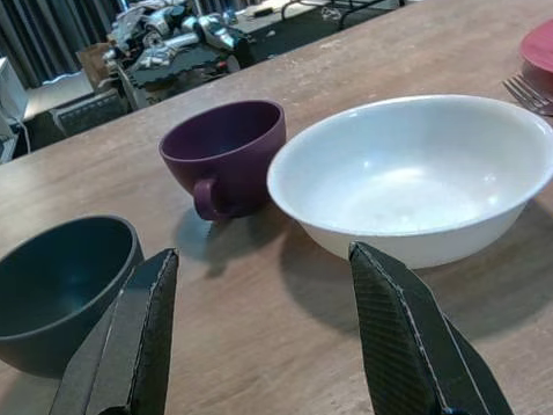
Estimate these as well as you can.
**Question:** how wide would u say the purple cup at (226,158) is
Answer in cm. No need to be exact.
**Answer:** 8 cm

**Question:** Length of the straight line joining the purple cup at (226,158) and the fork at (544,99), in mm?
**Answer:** Roughly 261 mm.

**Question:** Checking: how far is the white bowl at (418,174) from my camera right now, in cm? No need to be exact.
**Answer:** 32 cm or so.

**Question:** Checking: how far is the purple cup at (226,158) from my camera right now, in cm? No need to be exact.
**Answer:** 31 cm from the camera.

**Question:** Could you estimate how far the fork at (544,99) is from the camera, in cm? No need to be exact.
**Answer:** Roughly 37 cm from the viewpoint.

